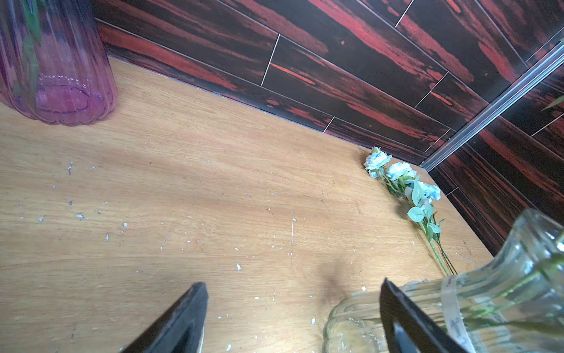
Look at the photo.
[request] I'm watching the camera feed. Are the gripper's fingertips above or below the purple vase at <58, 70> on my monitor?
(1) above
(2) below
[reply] (2) below
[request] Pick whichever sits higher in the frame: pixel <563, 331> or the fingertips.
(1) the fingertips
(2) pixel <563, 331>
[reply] (1) the fingertips
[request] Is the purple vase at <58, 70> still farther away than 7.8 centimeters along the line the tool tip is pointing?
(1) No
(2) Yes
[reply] (2) Yes
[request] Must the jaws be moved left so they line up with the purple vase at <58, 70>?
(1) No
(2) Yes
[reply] (2) Yes
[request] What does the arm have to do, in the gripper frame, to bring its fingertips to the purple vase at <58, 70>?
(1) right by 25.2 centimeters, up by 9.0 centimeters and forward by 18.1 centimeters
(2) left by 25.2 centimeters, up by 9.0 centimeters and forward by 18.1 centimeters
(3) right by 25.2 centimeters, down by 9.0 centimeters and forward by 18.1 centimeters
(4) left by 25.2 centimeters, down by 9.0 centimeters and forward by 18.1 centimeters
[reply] (2) left by 25.2 centimeters, up by 9.0 centimeters and forward by 18.1 centimeters
